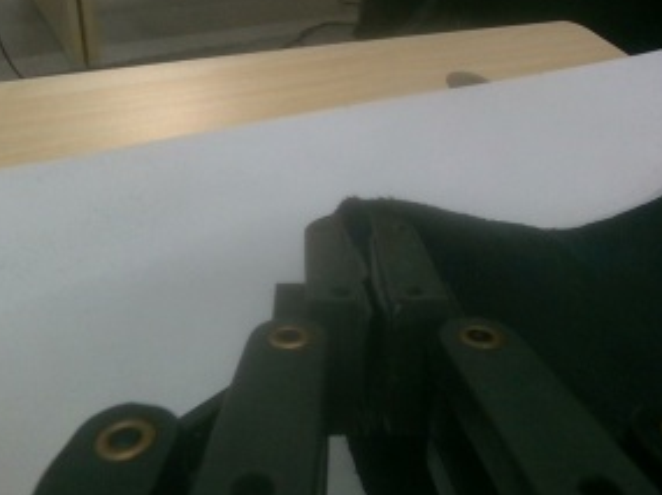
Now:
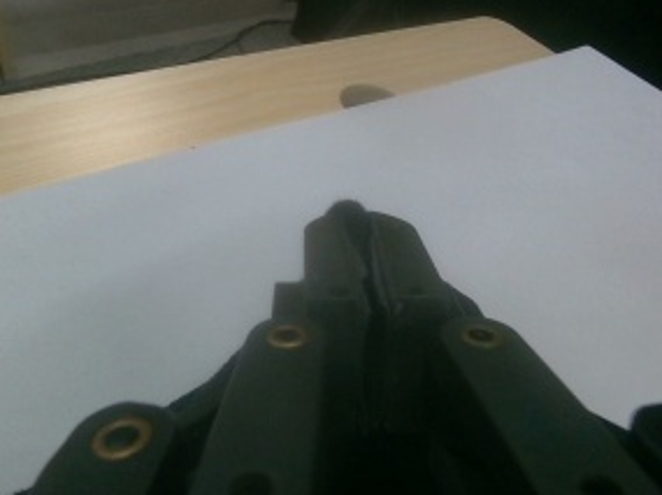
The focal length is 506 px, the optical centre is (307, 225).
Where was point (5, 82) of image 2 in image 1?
[89, 67]
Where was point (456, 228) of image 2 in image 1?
[551, 185]
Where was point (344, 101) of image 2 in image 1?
[448, 83]
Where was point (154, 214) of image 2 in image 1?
[321, 154]
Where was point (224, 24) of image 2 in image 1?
[288, 23]
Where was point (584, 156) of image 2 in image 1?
[656, 141]
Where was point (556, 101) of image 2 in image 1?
[631, 95]
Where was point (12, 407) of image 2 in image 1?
[251, 268]
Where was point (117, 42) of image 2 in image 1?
[189, 36]
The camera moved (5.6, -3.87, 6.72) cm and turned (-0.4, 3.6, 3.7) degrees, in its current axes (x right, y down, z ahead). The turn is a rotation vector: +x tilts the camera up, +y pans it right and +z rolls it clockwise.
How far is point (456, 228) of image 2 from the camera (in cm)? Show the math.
Same point in image 1: (551, 185)
Lens distortion: small
With the camera's turn undone = (551, 185) rotated by (0.4, -3.6, -3.7) degrees = (510, 168)
Disparity in y = 168 − 228 = -60 px
Pixels from centre = 168 − 225 = -57 px
Depth = (focal length × move down − pixels from centre × move ahead) / disparity = (506 × (-3.87) − (-57) × 6.72) / (-60) = (-1958.22 − (-383.04)) / (-60) = -1575.18 / (-60) = 26.3 cm
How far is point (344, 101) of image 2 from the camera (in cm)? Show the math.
Same point in image 1: (448, 83)
Lens distortion: small
With the camera's turn undone = (448, 83) rotated by (0.4, -3.6, -3.7) degrees = (405, 74)
Disparity in x = 405 − 344 = 61 px
Pixels from centre = 405 − 307 = 98 px
Depth = (focal length × move right − pixels from centre × move ahead) / disparity = (506 × 5.6 − 98 × 6.72) / 61 = (2833.6 − 658.56) / 61 = 2175.04 / 61 = 35.7 cm
